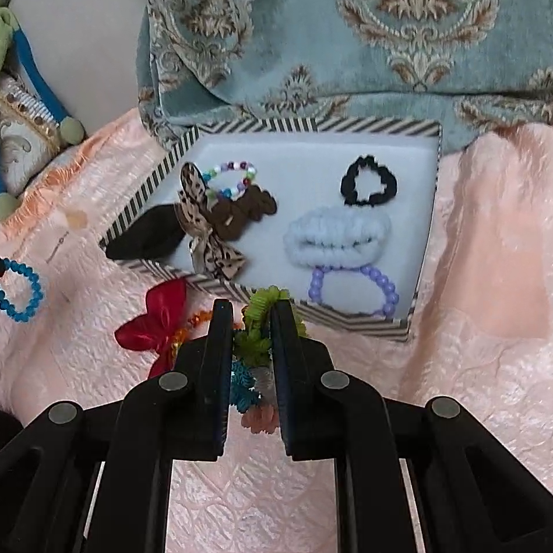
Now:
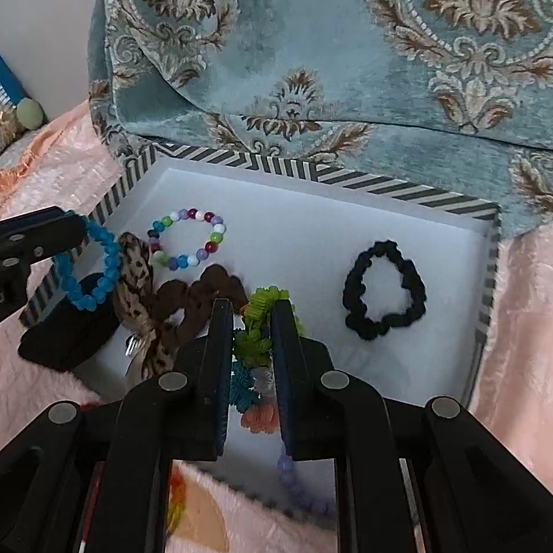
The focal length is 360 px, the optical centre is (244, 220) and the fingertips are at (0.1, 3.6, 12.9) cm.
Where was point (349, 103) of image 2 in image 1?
[335, 82]
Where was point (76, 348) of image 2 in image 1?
[152, 248]
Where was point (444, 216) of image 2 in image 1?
[405, 139]
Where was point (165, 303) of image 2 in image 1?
[218, 213]
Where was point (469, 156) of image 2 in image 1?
[424, 105]
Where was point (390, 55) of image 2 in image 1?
[358, 45]
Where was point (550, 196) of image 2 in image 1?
[484, 117]
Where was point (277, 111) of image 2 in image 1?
[286, 96]
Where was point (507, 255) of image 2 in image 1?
[457, 159]
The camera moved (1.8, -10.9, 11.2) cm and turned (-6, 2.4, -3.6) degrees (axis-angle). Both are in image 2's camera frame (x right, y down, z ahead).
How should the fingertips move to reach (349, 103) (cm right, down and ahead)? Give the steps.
Same point in image 1: (335, 82)
Lens distortion: too large to triangulate
Depth by eye ≈ 30.2 cm
Right of the camera ≈ 9.5 cm
Down from the camera ≈ -10.5 cm
Offset = (right, down, depth) − fingertips = (9.5, -10.5, 30.2) − (0.1, 3.6, 12.9) = (9.4, -14.1, 17.3) cm
If I closed now, would that point be between the fingertips? no
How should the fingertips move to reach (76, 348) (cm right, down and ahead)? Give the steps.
Same point in image 1: (152, 248)
Lens distortion: too large to triangulate
Depth by eye ≈ 22.7 cm
Right of the camera ≈ -12.1 cm
Down from the camera ≈ 9.2 cm
Offset = (right, down, depth) − fingertips = (-12.1, 9.2, 22.7) − (0.1, 3.6, 12.9) = (-12.2, 5.6, 9.8) cm
If I closed now, would that point be between the fingertips? no
